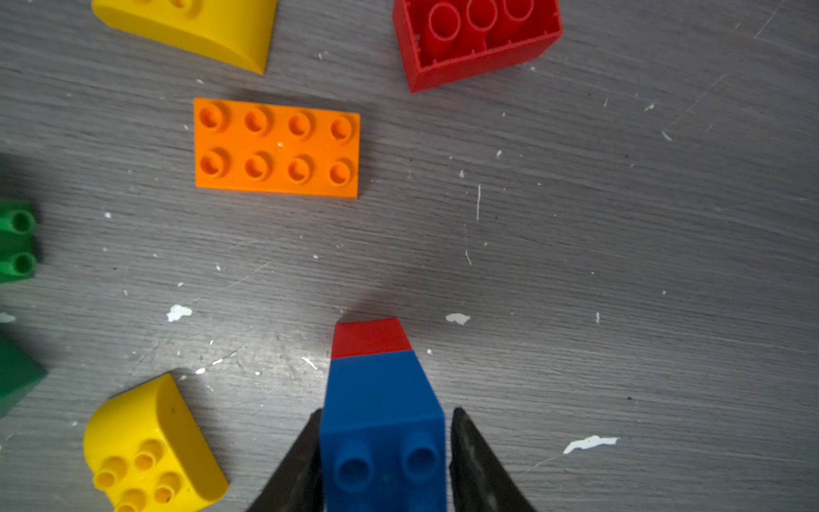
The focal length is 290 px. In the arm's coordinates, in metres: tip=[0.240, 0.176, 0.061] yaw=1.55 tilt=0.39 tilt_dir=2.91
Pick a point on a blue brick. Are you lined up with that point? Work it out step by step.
Blue brick: at (377, 385)
Going straight down, the gripper lands at: (396, 422)
Error right in the image: about -0.006 m
Error up in the image: about 0.018 m
Image right, in the arm's axes = (cos(yaw), sin(yaw)) = (cos(1.55), sin(1.55)) = (0.021, 1.000)
Image up, in the arm's axes = (-sin(yaw), cos(yaw)) = (-1.000, 0.021)
Move = error right * image right + error up * image up = -0.006 * (0.021, 1.000) + 0.018 * (-1.000, 0.021) = (-0.018, -0.006) m
Target = tip + move = (0.240, 0.176) + (-0.018, -0.006) = (0.222, 0.170) m
Distance to move = sqrt((-0.018)^2 + (-0.006)^2) = 0.019 m
Lined up (within 0.02 m)? 0.019 < 0.02, so yes
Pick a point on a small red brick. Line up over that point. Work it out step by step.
Small red brick: at (369, 337)
Going straight down, the gripper lands at: (396, 422)
Error right in the image: about -0.008 m
Error up in the image: about 0.019 m
Image right, in the arm's axes = (cos(yaw), sin(yaw)) = (cos(1.55), sin(1.55)) = (0.021, 1.000)
Image up, in the arm's axes = (-sin(yaw), cos(yaw)) = (-1.000, 0.021)
Move = error right * image right + error up * image up = -0.008 * (0.021, 1.000) + 0.019 * (-1.000, 0.021) = (-0.019, -0.008) m
Target = tip + move = (0.240, 0.176) + (-0.019, -0.008) = (0.221, 0.168) m
Distance to move = sqrt((-0.019)^2 + (-0.008)^2) = 0.021 m
Lined up before moving (within 0.02 m)? 0.021 >= 0.02, so no
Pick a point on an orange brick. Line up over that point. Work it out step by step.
Orange brick: at (277, 148)
Going straight down, the gripper lands at: (396, 422)
Error right in the image: about -0.043 m
Error up in the image: about 0.088 m
Image right, in the arm's axes = (cos(yaw), sin(yaw)) = (cos(1.55), sin(1.55)) = (0.021, 1.000)
Image up, in the arm's axes = (-sin(yaw), cos(yaw)) = (-1.000, 0.021)
Move = error right * image right + error up * image up = -0.043 * (0.021, 1.000) + 0.088 * (-1.000, 0.021) = (-0.089, -0.041) m
Target = tip + move = (0.240, 0.176) + (-0.089, -0.041) = (0.151, 0.135) m
Distance to move = sqrt((-0.089)^2 + (-0.041)^2) = 0.098 m
Lined up before moving (within 0.02 m)? 0.098 >= 0.02, so no
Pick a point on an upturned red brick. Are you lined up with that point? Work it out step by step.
Upturned red brick: at (478, 39)
Going straight down, the gripper lands at: (396, 422)
Error right in the image: about 0.035 m
Error up in the image: about 0.130 m
Image right, in the arm's axes = (cos(yaw), sin(yaw)) = (cos(1.55), sin(1.55)) = (0.021, 1.000)
Image up, in the arm's axes = (-sin(yaw), cos(yaw)) = (-1.000, 0.021)
Move = error right * image right + error up * image up = 0.035 * (0.021, 1.000) + 0.130 * (-1.000, 0.021) = (-0.129, 0.038) m
Target = tip + move = (0.240, 0.176) + (-0.129, 0.038) = (0.111, 0.214) m
Distance to move = sqrt((-0.129)^2 + 0.038^2) = 0.134 m
Lined up (within 0.02 m)? 0.134 >= 0.02, so no
